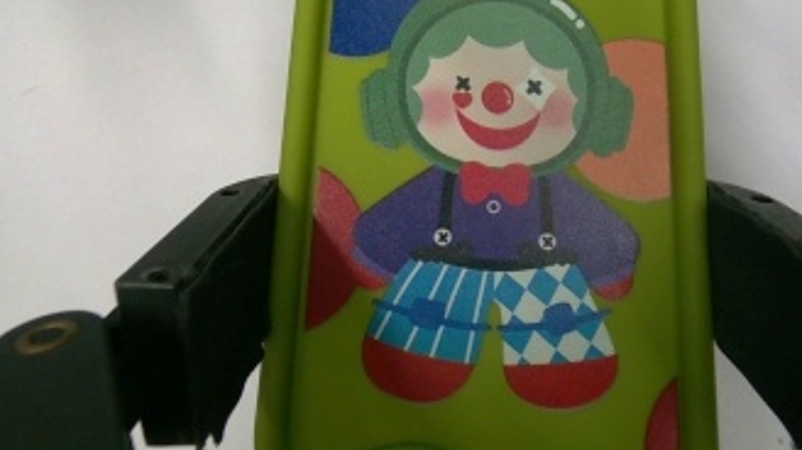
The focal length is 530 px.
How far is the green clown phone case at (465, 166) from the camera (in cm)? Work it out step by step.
Real size ≈ 6.4 cm
Opposite edges: (282, 166), (702, 166)
Apparent size = 702 - 282 = 420 px
Distance = focal length · real size / apparent size = 530 · 6.4 / 420 = 8.1 cm
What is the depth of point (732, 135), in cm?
14.4
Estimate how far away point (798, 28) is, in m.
0.15
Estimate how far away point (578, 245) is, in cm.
7.9
